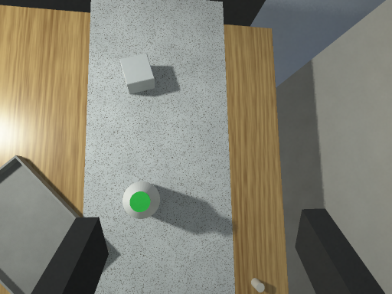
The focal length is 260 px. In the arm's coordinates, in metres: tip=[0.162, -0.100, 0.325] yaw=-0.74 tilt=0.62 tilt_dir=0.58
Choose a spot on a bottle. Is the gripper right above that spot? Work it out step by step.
Bottle: at (141, 200)
Spot straight below the gripper: (164, 193)
Offset right in the picture ≈ -0.039 m
Offset up in the picture ≈ -0.002 m
Picture right, in the arm's axes = (cos(yaw), sin(yaw)) = (cos(-0.74), sin(-0.74)) = (0.738, -0.674)
Picture up, in the arm's axes = (-sin(yaw), cos(yaw)) = (0.674, 0.738)
Move = offset right * picture right + offset up * picture up = -0.039 * (0.738, -0.674) + (-0.002) * (0.674, 0.738) = (-0.030, 0.025) m
Goal = tip + move = (0.162, -0.100) + (-0.030, 0.025) = (0.132, -0.075) m
Length of the move = sqrt((-0.030)^2 + 0.025^2) = 0.039 m
Lined up (within 0.02 m)? 0.039 >= 0.02, so no
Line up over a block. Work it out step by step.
Block: at (138, 73)
Spot straight below the gripper: (164, 193)
Offset right in the picture ≈ -0.048 m
Offset up in the picture ≈ 0.236 m
Picture right, in the arm's axes = (cos(yaw), sin(yaw)) = (cos(-0.74), sin(-0.74)) = (0.738, -0.674)
Picture up, in the arm's axes = (-sin(yaw), cos(yaw)) = (0.674, 0.738)
Move = offset right * picture right + offset up * picture up = -0.048 * (0.738, -0.674) + 0.236 * (0.674, 0.738) = (0.124, 0.207) m
Goal = tip + move = (0.162, -0.100) + (0.124, 0.207) = (0.286, 0.107) m
Length of the move = sqrt(0.124^2 + 0.207^2) = 0.241 m
Lined up before the move (within 0.02 m)? 0.241 >= 0.02, so no
